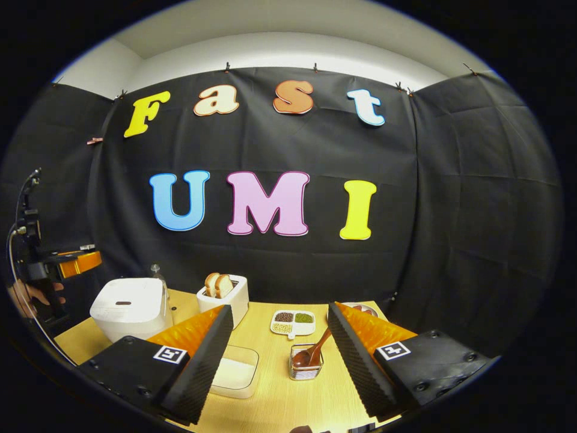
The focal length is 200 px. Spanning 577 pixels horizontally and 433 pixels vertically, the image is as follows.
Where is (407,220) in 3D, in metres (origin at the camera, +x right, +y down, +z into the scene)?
(0.620, 0.019, 0.868)

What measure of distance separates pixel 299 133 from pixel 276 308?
2.852 feet

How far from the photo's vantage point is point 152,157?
75.8 centimetres

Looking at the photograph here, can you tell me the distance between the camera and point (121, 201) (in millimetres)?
731

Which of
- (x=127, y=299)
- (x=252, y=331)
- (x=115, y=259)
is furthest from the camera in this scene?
(x=115, y=259)

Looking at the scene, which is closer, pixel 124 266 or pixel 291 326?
pixel 291 326

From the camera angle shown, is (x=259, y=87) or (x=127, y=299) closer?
(x=127, y=299)

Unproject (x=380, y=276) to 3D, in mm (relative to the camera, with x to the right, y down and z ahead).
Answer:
(476, 342, 868)

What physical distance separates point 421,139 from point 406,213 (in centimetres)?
49.7

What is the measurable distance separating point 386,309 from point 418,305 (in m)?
0.206

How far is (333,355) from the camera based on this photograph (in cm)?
40.1

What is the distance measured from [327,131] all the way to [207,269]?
946mm

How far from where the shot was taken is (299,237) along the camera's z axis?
0.844 meters

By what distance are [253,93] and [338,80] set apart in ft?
1.637

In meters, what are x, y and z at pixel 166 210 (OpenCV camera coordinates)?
(-0.586, -0.038, 0.803)

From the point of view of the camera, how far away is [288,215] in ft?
2.752

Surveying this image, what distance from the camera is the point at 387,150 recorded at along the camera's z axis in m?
0.844

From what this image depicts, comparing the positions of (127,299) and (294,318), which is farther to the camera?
(294,318)

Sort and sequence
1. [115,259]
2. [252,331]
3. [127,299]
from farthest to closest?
[115,259]
[252,331]
[127,299]

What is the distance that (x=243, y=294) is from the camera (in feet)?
2.087

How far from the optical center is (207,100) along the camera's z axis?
77.7cm

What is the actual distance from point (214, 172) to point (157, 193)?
0.321m

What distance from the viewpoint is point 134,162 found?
2.398ft
